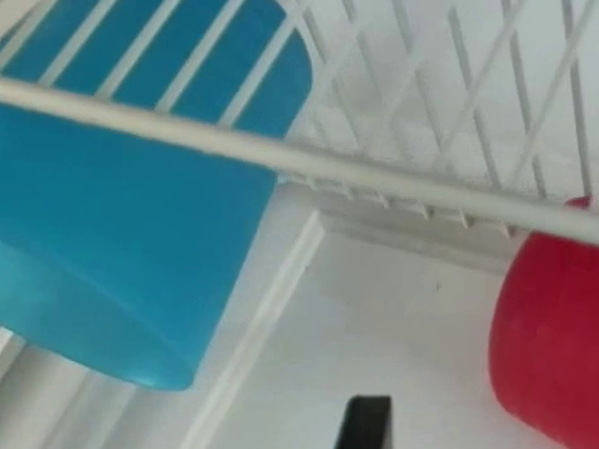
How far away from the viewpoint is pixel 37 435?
0.954 feet

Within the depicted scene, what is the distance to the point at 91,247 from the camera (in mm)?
182

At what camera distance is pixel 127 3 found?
22.1cm

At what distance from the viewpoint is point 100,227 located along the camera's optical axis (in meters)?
0.184

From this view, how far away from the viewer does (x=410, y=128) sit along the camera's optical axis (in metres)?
0.319

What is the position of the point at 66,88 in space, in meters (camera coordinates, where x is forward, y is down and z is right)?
(0.205, -0.027, -0.046)

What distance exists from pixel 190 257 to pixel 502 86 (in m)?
0.165

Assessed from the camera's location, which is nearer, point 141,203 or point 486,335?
point 141,203

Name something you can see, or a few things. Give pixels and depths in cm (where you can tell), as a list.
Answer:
- blue cup (100, 196): 18.7 cm
- white wire basket (414, 186)

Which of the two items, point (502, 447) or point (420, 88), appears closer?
point (502, 447)

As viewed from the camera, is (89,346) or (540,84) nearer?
(89,346)

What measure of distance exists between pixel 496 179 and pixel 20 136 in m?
0.152

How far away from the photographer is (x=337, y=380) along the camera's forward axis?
0.885 feet

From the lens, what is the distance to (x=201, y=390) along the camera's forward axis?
284mm

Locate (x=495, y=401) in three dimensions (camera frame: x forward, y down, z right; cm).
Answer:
(24.8, 4.9, 5.4)

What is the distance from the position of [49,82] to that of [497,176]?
0.145 metres

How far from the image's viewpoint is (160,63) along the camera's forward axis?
21.1cm

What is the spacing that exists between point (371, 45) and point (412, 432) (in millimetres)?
160
